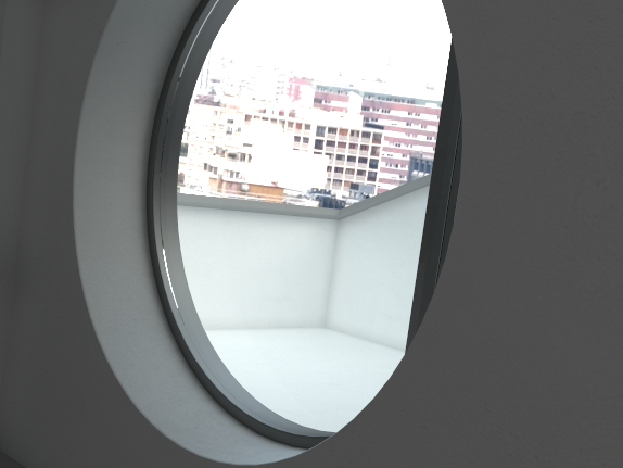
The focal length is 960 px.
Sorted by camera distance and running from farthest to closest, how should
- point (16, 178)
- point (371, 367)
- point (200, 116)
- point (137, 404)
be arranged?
point (200, 116) > point (371, 367) > point (16, 178) > point (137, 404)

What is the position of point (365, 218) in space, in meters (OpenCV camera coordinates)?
(1.26, -0.35, 22.42)

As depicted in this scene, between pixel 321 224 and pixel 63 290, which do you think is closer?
pixel 63 290

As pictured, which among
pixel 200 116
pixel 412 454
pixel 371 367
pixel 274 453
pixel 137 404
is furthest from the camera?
pixel 200 116

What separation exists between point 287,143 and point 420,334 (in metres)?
29.8

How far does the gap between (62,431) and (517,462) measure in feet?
5.37

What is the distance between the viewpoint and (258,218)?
71.7 feet

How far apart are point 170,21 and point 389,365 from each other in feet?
62.4

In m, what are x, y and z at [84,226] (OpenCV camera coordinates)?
(-0.69, -0.02, 2.96)

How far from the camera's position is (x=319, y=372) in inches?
827

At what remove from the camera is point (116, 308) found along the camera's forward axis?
9.58ft

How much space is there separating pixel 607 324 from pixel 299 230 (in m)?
20.6

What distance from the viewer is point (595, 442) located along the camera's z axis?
5.40 ft

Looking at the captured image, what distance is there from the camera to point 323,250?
22.4 metres

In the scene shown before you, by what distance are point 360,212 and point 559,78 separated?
20.7m

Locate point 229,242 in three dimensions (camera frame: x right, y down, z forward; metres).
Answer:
(-1.82, 0.20, 21.59)

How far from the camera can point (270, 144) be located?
31.4 meters

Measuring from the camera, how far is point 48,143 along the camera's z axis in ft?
10.1

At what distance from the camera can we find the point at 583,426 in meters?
1.66

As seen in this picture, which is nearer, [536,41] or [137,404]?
[536,41]

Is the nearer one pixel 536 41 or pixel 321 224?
pixel 536 41

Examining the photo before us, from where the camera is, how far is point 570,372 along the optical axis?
1690 millimetres

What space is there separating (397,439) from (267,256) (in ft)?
65.6
